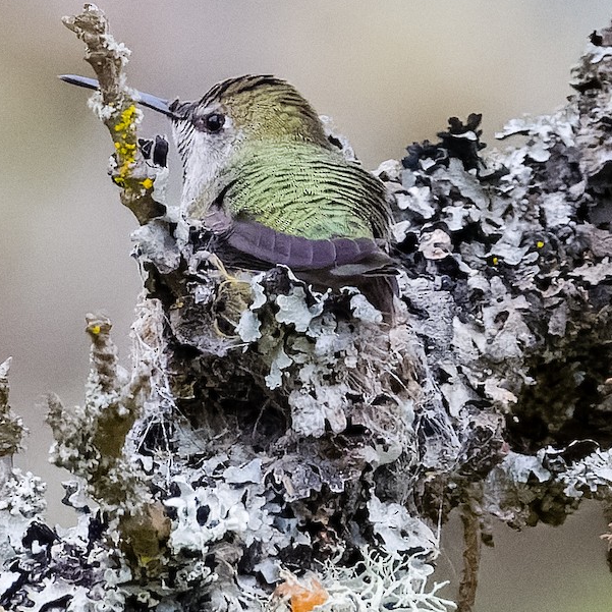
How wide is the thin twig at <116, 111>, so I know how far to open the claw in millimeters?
5 mm.

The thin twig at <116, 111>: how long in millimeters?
28 mm.

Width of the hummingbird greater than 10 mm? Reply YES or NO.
YES.

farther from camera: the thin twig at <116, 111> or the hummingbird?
The hummingbird.

